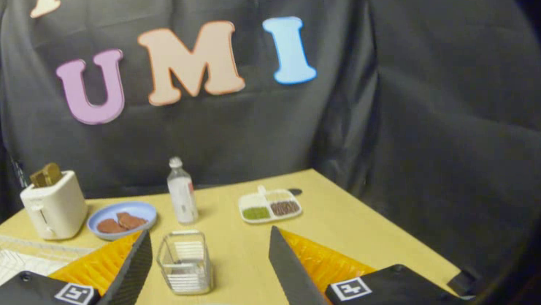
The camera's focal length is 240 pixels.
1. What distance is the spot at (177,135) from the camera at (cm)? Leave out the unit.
84.6
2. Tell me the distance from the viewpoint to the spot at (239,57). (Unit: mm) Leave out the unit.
854
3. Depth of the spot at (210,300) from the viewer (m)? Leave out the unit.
0.330
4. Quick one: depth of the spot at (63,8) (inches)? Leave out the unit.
22.9
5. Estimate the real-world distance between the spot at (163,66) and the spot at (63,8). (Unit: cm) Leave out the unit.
68.4
